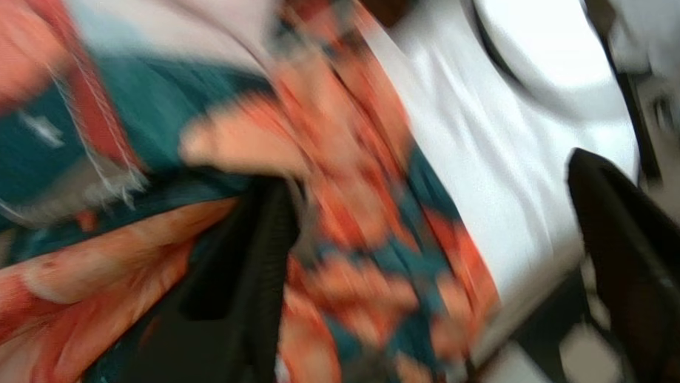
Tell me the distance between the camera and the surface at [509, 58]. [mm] 467 millimeters
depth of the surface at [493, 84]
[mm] 459 millimeters
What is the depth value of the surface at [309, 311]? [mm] 348 millimeters
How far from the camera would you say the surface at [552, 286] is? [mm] 476 millimeters
